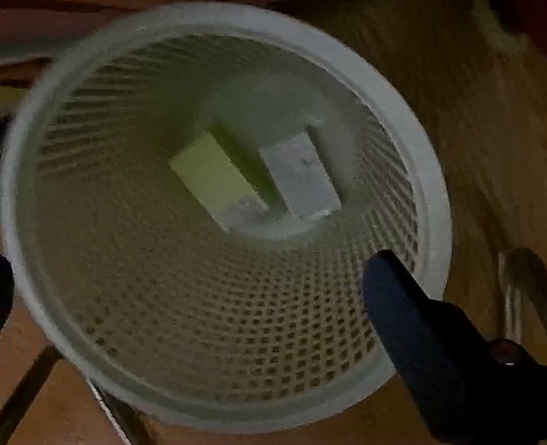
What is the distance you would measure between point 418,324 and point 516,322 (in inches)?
17.04

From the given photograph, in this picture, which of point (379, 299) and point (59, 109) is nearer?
point (379, 299)

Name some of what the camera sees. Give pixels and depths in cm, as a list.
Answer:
- white box [299, 178]: 39.1 cm
- yellow-green box [211, 170]: 39.2 cm

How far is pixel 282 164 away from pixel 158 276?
136mm

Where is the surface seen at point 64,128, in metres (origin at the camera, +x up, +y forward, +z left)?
(0.055, 0.260, 0.126)

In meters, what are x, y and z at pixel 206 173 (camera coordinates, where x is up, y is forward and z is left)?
(0.041, 0.393, 0.056)

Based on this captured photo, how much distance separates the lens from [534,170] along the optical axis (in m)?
0.415

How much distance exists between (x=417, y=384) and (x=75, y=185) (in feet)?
0.869

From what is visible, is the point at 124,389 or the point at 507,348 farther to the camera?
the point at 124,389

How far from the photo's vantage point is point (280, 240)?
16.12 inches

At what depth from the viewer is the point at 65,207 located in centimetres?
28.7

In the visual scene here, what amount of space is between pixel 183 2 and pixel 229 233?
25.2 centimetres

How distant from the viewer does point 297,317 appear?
32.9cm

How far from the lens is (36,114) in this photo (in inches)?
9.01

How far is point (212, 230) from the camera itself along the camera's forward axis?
0.413m

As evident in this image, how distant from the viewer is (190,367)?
296 millimetres

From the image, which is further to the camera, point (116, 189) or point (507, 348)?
point (116, 189)

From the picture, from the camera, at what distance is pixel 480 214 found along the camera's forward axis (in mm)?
431
